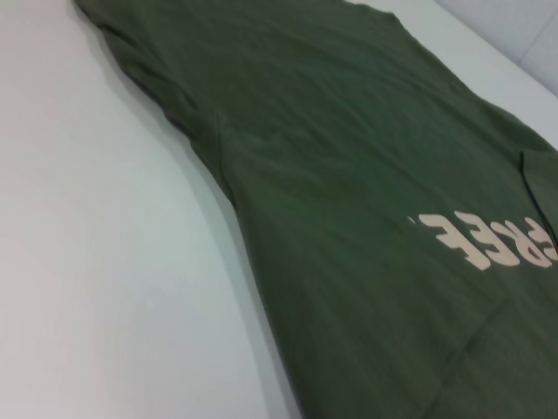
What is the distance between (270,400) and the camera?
21.4 centimetres

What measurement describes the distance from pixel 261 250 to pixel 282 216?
34 mm

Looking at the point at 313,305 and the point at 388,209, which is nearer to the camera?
the point at 313,305

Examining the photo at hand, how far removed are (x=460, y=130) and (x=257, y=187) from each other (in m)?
0.328

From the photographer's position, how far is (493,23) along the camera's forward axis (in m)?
1.054

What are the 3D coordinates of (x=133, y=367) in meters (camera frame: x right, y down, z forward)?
(-0.052, 0.057, 0.199)

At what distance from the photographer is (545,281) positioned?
15.28 inches

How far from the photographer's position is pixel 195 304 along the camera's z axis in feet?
0.771

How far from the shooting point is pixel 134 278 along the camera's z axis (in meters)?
0.231

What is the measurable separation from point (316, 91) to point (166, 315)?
1.033 feet

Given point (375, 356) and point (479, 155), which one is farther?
point (479, 155)

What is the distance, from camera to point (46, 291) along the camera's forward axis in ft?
0.681

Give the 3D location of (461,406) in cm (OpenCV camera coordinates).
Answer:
(8.8, 9.1, 25.1)

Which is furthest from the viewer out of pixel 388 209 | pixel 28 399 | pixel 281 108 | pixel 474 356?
pixel 281 108

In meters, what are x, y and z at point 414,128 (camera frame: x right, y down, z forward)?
(0.135, -0.081, 0.511)

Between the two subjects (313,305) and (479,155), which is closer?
(313,305)

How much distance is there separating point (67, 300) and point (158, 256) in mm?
49

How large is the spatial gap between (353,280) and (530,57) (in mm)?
900

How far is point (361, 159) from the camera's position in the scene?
0.413 m

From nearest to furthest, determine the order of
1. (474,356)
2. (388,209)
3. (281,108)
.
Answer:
(474,356), (388,209), (281,108)

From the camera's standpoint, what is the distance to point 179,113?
334 mm

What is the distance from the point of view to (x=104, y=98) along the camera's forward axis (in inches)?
13.04
